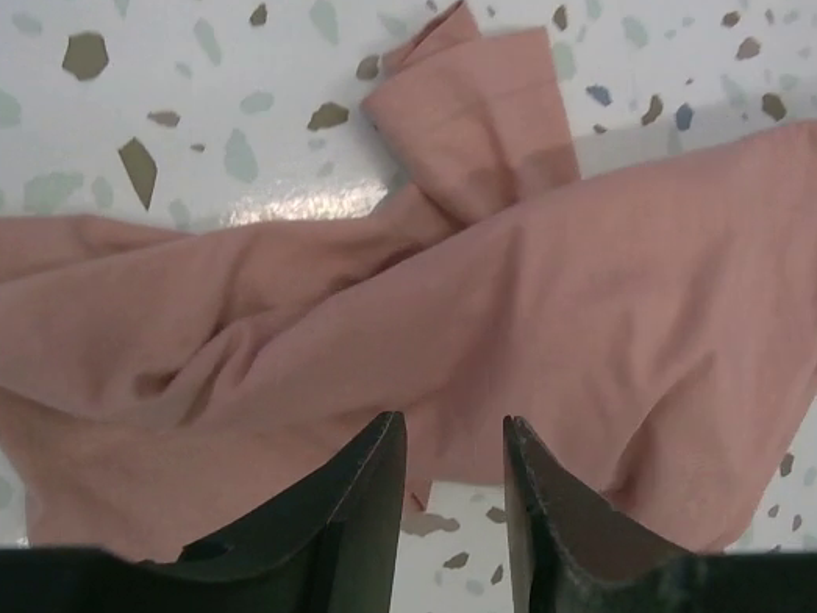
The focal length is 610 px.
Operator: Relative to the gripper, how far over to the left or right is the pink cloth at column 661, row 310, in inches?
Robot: 3.5 inches to the right
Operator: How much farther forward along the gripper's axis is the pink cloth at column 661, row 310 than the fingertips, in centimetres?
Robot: 10.8 centimetres
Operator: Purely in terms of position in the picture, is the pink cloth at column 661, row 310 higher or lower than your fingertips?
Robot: higher
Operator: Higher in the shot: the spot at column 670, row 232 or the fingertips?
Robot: the spot at column 670, row 232
